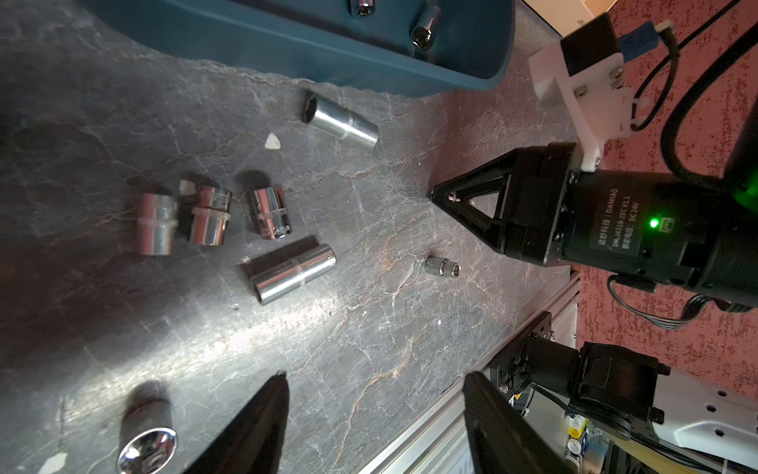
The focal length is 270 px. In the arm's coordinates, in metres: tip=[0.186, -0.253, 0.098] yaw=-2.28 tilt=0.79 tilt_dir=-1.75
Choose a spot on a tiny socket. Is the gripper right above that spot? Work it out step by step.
Tiny socket: at (443, 267)
Going straight down, the gripper lands at: (279, 312)
Error right in the image ≈ 0.138 m
Error up in the image ≈ 0.009 m
Image right, in the arm's axes = (cos(yaw), sin(yaw)) = (cos(-2.28), sin(-2.28)) = (-0.651, -0.759)
Image up, in the arm's axes = (-sin(yaw), cos(yaw)) = (0.759, -0.651)
Move = error right · image right + error up · image up = 0.138 · (-0.651, -0.759) + 0.009 · (0.759, -0.651) = (-0.083, -0.111) m
Goal = tip + move = (0.186, -0.253) + (-0.083, -0.111) = (0.103, -0.364) m
Distance to move = √((-0.083)² + (-0.111)²) = 0.139 m
Lined up (within 0.02 m)? 0.139 ≥ 0.02, so no
